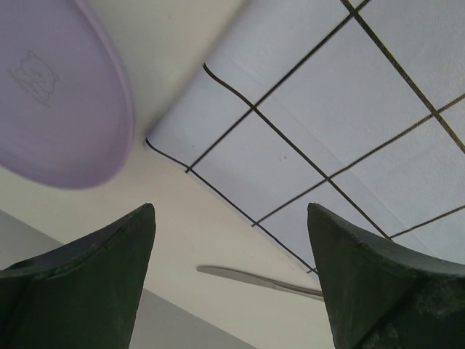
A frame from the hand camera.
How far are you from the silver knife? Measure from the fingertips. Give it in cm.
roughly 21 centimetres
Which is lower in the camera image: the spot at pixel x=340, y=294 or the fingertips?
the spot at pixel x=340, y=294
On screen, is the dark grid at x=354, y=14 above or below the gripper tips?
above
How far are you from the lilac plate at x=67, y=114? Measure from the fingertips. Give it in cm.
roughly 19 centimetres
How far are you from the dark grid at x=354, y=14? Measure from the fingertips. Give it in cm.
roughly 13 centimetres
